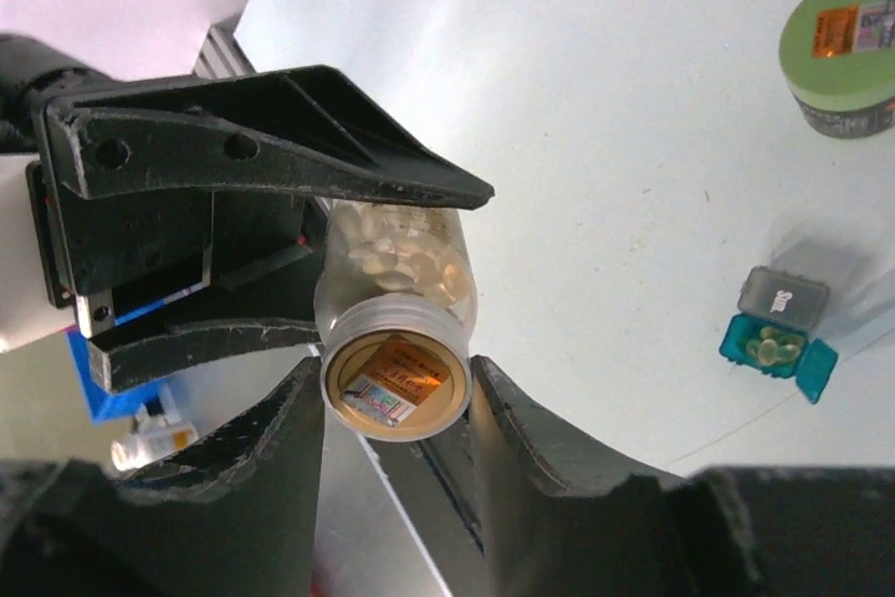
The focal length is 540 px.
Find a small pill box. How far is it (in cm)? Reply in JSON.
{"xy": [768, 345], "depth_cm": 30.1}
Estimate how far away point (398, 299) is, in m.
0.135
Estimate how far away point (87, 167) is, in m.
0.129
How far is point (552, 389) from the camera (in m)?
0.417
